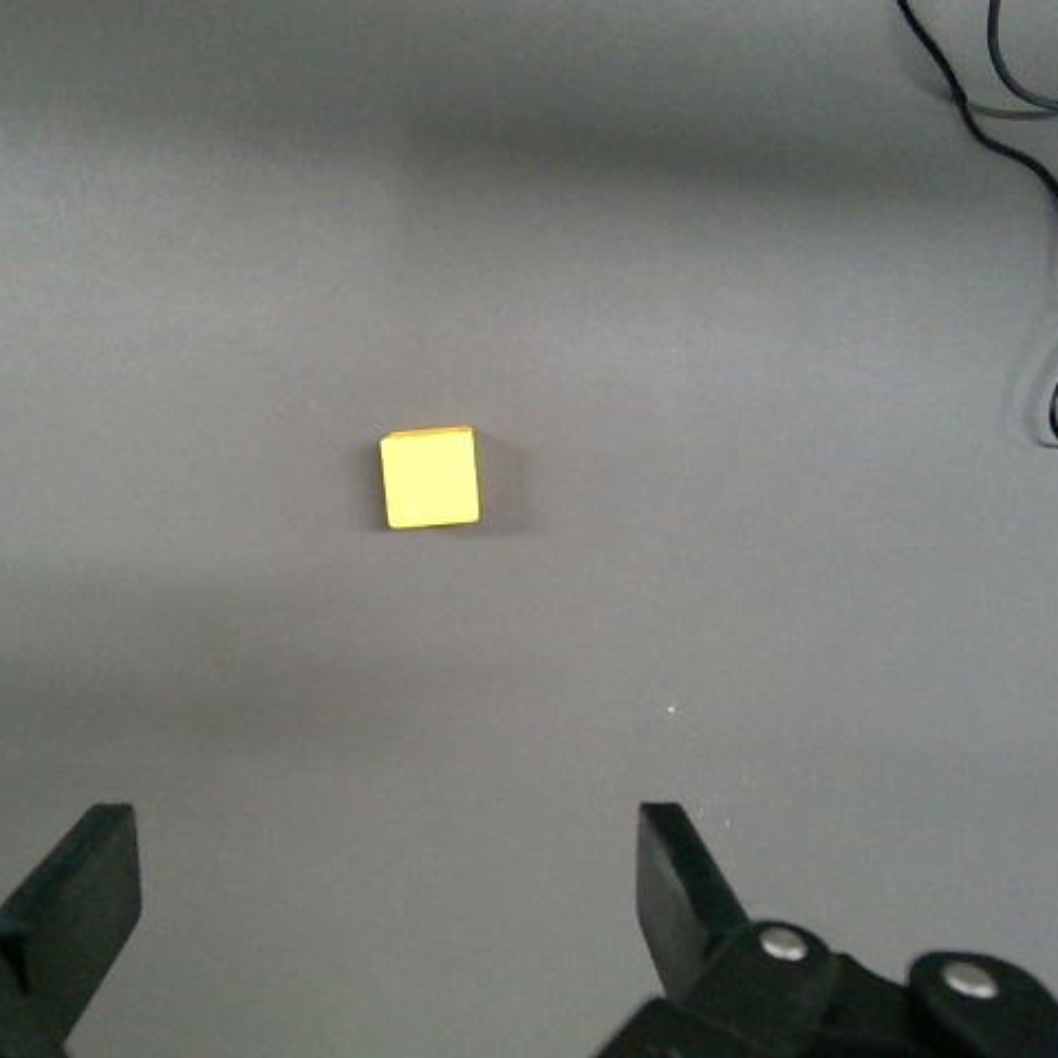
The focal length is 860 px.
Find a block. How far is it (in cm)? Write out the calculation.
Location: (428, 463)
Edge pixels: (426, 431), (434, 525)
Size in the image = √((434 - 426)² + (525 - 431)²) = 94 px
Actual size ≈ 5.2 cm
Depth = focal length · actual size / size in the image = 860 · 5.2 / 94 = 47.6 cm
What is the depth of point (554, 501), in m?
0.514
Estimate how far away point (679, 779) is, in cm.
54.0
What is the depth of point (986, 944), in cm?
54.9
